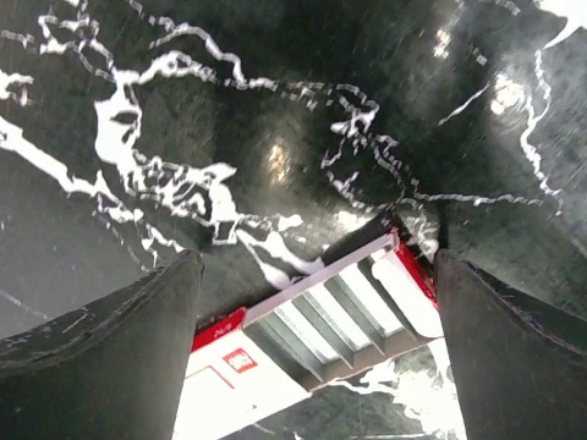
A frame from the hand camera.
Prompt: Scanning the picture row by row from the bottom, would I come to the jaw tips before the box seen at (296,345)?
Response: no

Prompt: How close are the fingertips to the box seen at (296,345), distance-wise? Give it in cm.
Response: 3.7 centimetres

